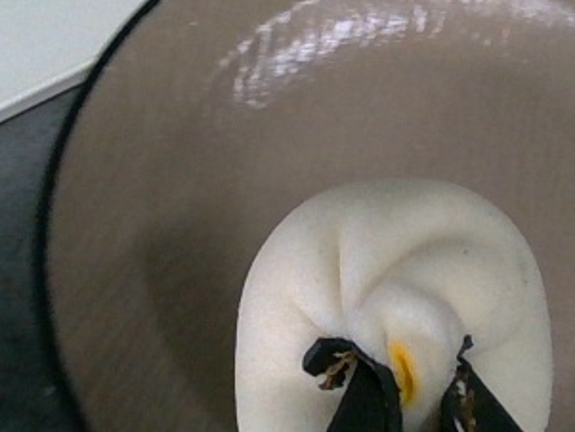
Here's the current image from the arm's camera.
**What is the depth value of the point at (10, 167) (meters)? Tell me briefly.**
Roughly 0.27 m from the viewpoint.

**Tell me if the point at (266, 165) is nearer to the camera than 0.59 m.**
Yes

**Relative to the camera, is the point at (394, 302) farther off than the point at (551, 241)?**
No

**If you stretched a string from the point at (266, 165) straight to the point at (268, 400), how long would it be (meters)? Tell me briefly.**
About 0.14 m apart.

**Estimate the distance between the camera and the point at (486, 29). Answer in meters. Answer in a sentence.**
The point at (486, 29) sits about 0.23 m away.

